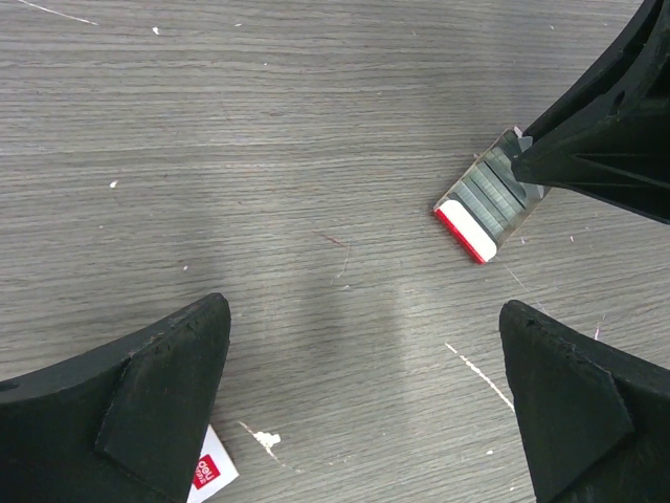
Am I right that the surface at (x=242, y=484) is closer to the camera than the surface at (x=293, y=35), or not? (yes/no) yes
Depth to the surface at (x=386, y=328), please. Answer in metres. about 0.218m
Which one's further back, the surface at (x=328, y=379) or the surface at (x=441, y=124)? the surface at (x=441, y=124)
What distance is the surface at (x=308, y=429) from the camera at in metres? about 0.203m
Taking depth into account, what's the distance between the surface at (x=328, y=379) and the surface at (x=242, y=484) in metres? about 0.056m
Can you tell if the surface at (x=379, y=418) is more than 0.16m away from the camera? (yes/no) yes
Not the pixel distance, the real one: how far is the surface at (x=441, y=124) from the surface at (x=293, y=35) in metres? about 0.088m
